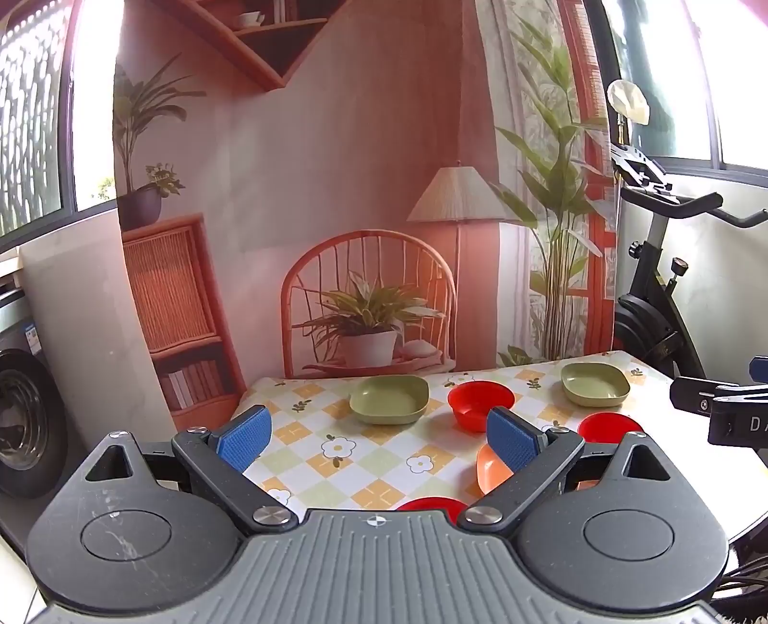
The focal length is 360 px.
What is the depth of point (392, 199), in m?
0.749
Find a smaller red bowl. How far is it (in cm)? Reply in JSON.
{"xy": [470, 402], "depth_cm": 64.9}
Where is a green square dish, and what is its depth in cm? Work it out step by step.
Pixel: (385, 399)
Edges: (349, 399), (428, 399)
Size in the image = 428 - 349 = 79 px
True size: about 15.3 cm
Distance from the camera = focal length * true size / size in the image = 360 * 15.3 / 79 = 69.7 cm
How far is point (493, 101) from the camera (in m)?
0.699
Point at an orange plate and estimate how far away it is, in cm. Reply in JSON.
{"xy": [492, 471], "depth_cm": 48.8}
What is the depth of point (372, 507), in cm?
45.9
